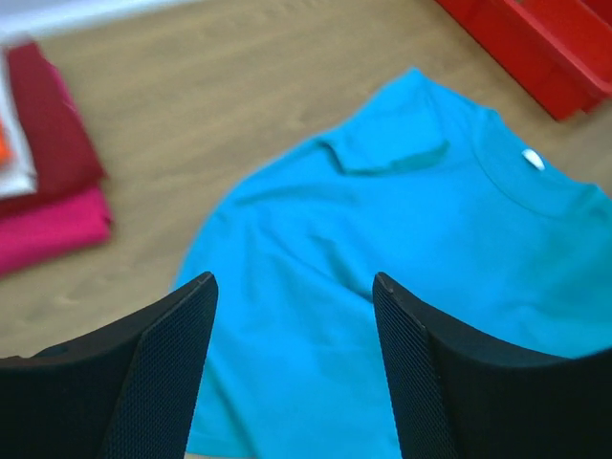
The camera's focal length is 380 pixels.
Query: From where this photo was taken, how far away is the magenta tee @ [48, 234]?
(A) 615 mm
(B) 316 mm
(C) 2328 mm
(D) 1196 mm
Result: B
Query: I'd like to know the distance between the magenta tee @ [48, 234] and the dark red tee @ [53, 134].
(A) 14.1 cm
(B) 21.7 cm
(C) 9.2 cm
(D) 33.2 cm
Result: C
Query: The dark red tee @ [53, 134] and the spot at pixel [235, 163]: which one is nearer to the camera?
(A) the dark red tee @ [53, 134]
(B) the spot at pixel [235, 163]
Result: A
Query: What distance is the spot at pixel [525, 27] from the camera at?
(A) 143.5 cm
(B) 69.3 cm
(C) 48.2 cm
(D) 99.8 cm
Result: C
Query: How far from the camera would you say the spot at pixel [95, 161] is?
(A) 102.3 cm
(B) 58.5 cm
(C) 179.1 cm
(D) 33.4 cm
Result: D
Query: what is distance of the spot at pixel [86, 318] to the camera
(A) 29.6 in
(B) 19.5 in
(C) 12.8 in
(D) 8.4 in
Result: C
